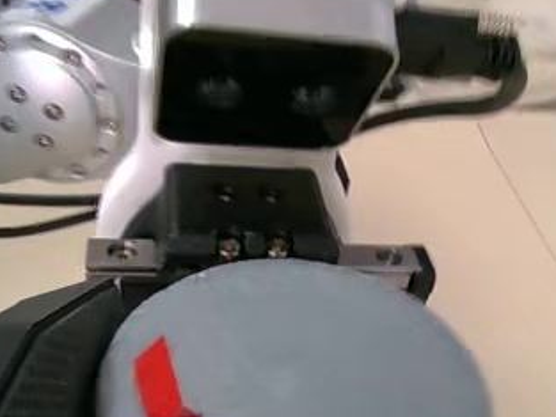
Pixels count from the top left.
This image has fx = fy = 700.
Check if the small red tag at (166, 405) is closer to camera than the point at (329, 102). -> Yes
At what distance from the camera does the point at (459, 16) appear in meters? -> 0.160
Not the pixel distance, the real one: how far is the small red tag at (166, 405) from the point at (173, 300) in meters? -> 0.017
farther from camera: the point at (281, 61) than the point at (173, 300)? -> Yes
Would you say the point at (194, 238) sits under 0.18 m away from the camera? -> Yes
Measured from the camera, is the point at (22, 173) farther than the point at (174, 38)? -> Yes
